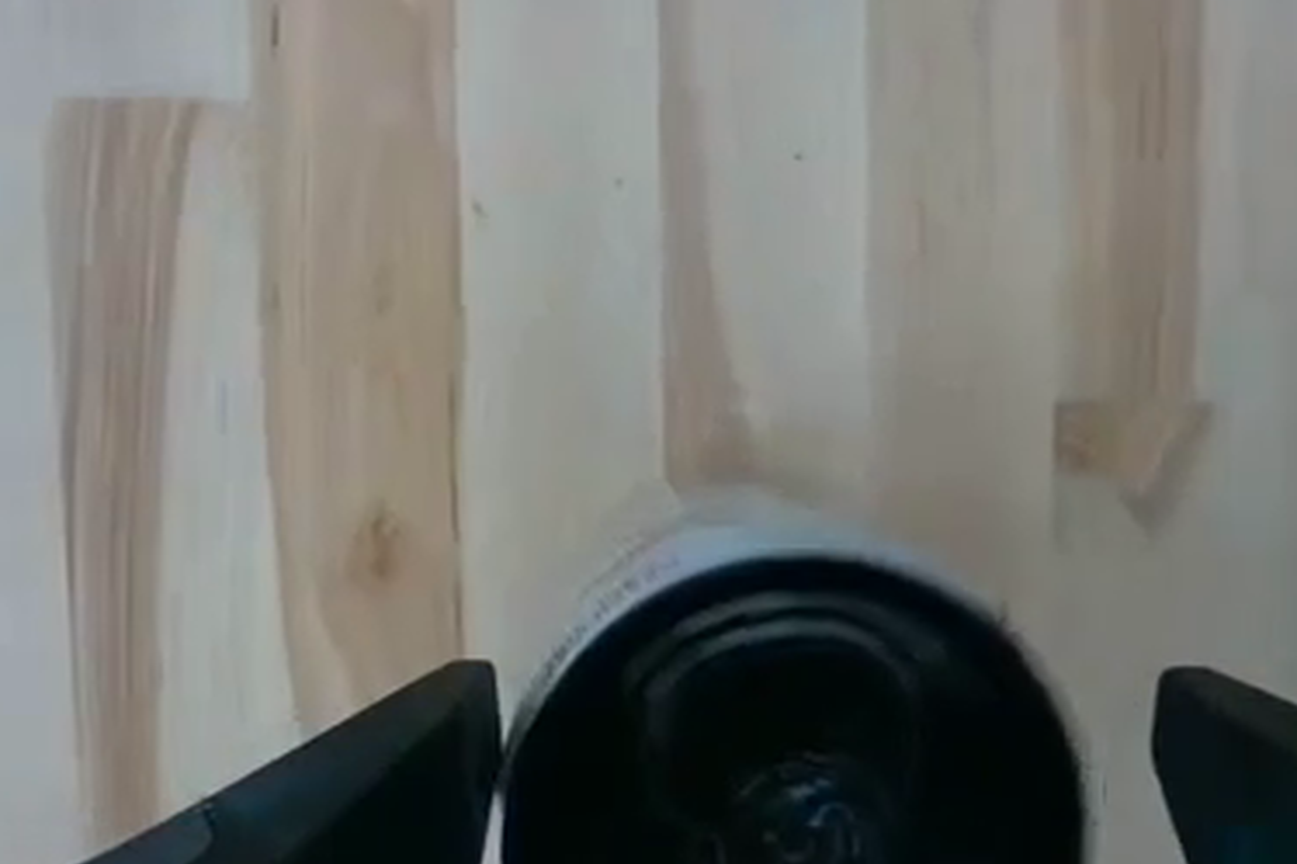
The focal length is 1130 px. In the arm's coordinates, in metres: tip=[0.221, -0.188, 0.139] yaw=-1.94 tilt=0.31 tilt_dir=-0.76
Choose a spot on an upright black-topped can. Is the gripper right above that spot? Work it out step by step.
Upright black-topped can: pixel (788, 844)
Spot straight below the gripper: (831, 714)
Error right in the image ≈ -0.004 m
Error up in the image ≈ -0.011 m
Image right, in the arm's axes = (cos(yaw), sin(yaw)) = (cos(-1.94), sin(-1.94)) = (-0.361, -0.933)
Image up, in the arm's axes = (-sin(yaw), cos(yaw)) = (0.933, -0.361)
Move = error right · image right + error up · image up = -0.004 · (-0.361, -0.933) + (-0.011) · (0.933, -0.361) = (-0.009, 0.008) m
Target = tip + move = (0.221, -0.188) + (-0.009, 0.008) = (0.212, -0.180) m
Distance to move = √((-0.009)² + 0.008²) = 0.012 m
Lined up (within 0.02 m)? 0.012 < 0.02, so yes
